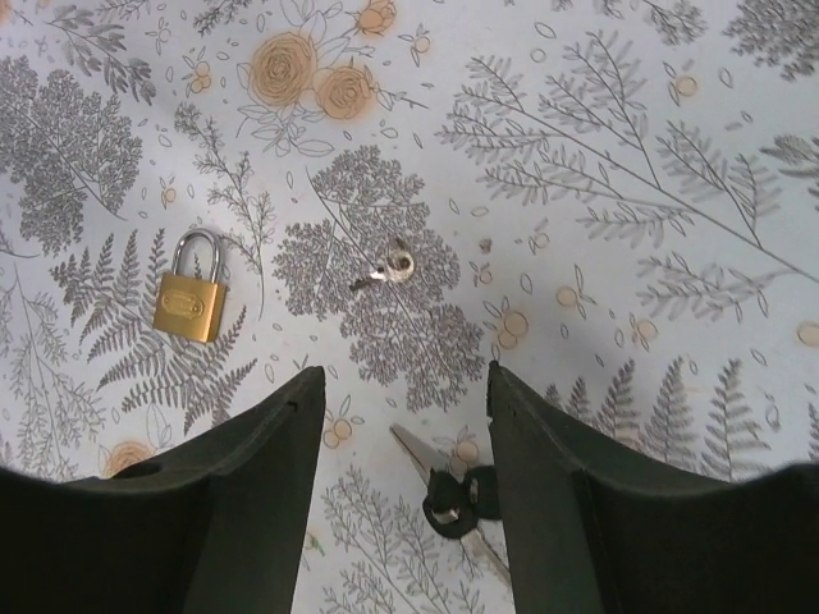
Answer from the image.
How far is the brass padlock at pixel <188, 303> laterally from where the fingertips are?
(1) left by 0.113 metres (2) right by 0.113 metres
1
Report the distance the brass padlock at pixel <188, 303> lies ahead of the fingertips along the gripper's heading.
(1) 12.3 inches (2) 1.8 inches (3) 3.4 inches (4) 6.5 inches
3
